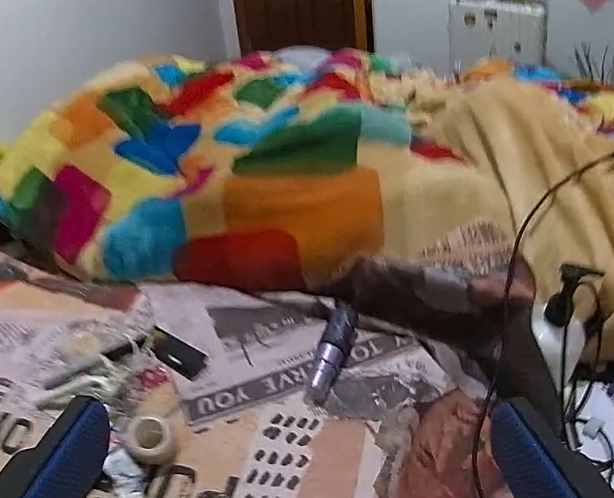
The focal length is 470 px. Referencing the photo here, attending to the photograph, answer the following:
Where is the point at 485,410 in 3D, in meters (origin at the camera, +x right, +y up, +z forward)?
(0.162, -0.144, 0.380)

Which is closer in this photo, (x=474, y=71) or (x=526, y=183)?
(x=526, y=183)

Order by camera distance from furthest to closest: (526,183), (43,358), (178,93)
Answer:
(178,93) > (526,183) > (43,358)

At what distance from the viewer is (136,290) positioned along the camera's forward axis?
1.630ft

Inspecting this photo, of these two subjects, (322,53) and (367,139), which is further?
(322,53)

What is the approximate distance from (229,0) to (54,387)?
9.238ft

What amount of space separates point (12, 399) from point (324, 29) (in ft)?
8.83

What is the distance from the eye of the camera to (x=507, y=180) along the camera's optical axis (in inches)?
19.94

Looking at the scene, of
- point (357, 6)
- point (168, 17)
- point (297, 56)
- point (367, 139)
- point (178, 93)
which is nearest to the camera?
point (367, 139)

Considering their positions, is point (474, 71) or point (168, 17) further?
point (168, 17)

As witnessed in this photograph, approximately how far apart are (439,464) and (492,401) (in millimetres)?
86

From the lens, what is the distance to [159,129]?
32.09 inches

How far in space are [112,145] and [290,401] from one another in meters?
0.60

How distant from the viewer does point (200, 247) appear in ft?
1.80

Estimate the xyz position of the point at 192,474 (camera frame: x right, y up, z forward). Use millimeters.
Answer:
(-85, -168, 312)

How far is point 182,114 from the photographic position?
851 millimetres

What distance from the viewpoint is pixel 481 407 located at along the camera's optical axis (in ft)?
1.25

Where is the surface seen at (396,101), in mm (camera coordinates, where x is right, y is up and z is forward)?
(184, 305, 916)

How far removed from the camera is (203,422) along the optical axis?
0.35 m

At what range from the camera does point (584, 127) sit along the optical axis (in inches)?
22.40

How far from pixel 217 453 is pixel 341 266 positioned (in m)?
0.24

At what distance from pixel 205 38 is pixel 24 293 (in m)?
2.42

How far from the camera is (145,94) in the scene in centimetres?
90.6
